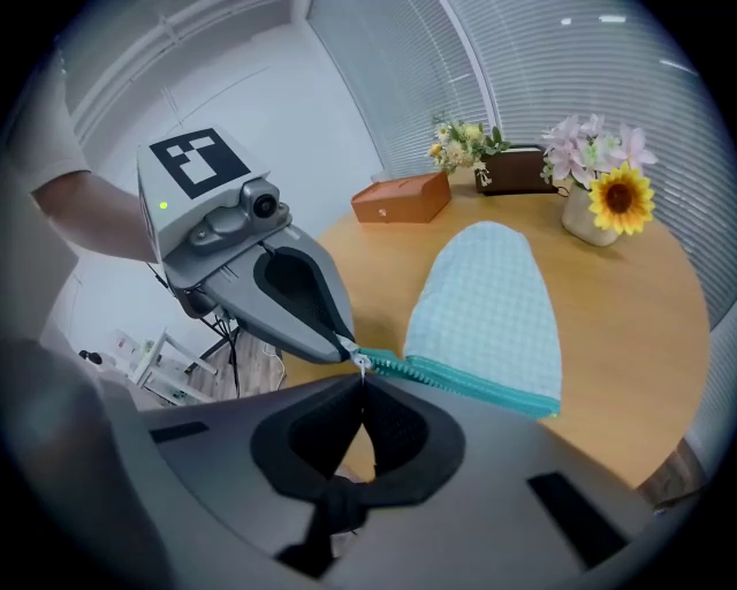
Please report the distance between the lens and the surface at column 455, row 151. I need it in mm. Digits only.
304
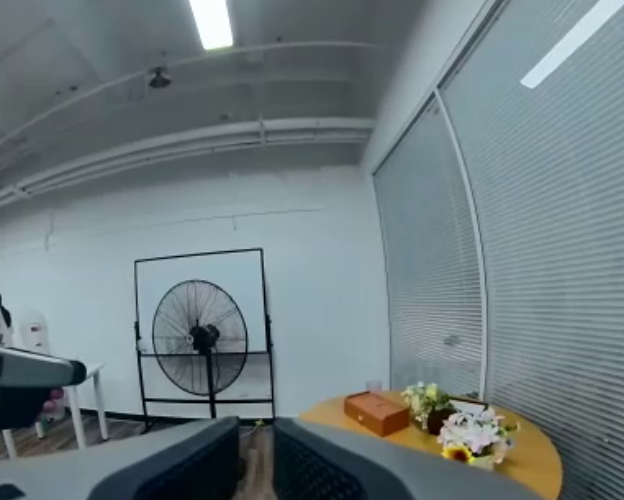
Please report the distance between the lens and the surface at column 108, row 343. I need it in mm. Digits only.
1999
